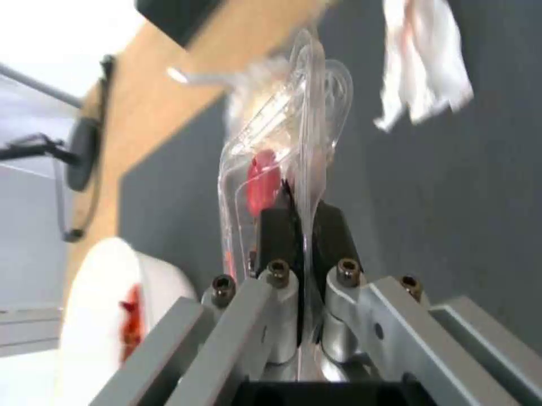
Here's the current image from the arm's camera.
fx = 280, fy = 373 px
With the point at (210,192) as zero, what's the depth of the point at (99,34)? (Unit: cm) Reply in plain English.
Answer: My estimate is 28.3cm.
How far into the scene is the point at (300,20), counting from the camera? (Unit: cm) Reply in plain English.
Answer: Maybe 33.5cm.
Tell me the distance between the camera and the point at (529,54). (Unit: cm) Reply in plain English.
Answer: Around 20.1cm.
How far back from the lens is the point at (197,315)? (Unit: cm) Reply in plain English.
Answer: Close to 7.8cm.
